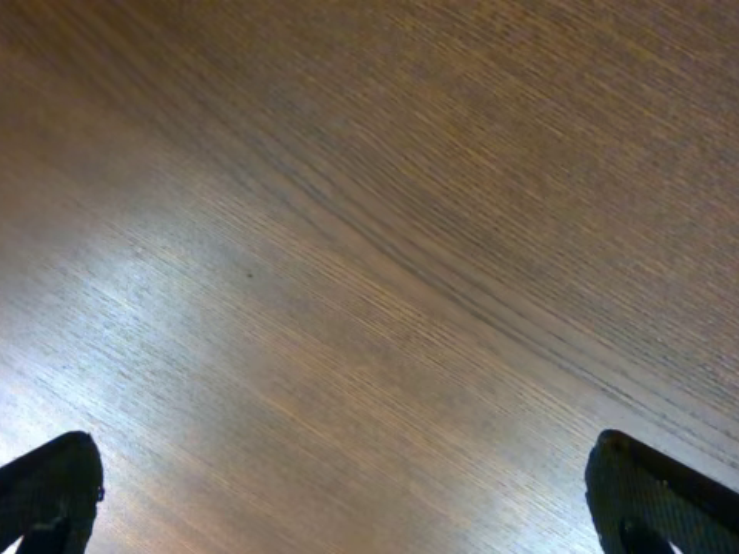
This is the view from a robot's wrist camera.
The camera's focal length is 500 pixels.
Input: How much distance lies between the surface at column 502, row 322 and the surface at column 434, row 33, point to point? Answer in a sentence.
Output: The surface at column 502, row 322 and the surface at column 434, row 33 are 123 millimetres apart.
Input: Depth of the surface at column 650, row 296 from the viewer? Answer in a sentence.
Output: By my estimate, the surface at column 650, row 296 is 206 millimetres from the camera.
Input: How far off is the surface at column 511, row 459 from the surface at column 521, row 83? Answer in a sentence.
Output: The distance separating the surface at column 521, row 83 and the surface at column 511, row 459 is roughly 173 millimetres.
Input: Is the surface at column 474, row 180 nearer to the point the photo was taken from than the surface at column 330, row 365?
Output: yes
Input: How far back from the lens is the surface at column 434, row 33? Answer in a sentence.
Output: Looking through the camera, the surface at column 434, row 33 is about 193 millimetres away.
Input: Please estimate how far the surface at column 650, row 296 lies from the surface at column 330, row 365. Reply in plain English.
Output: Straight-line distance, the surface at column 650, row 296 to the surface at column 330, row 365: 148 millimetres.
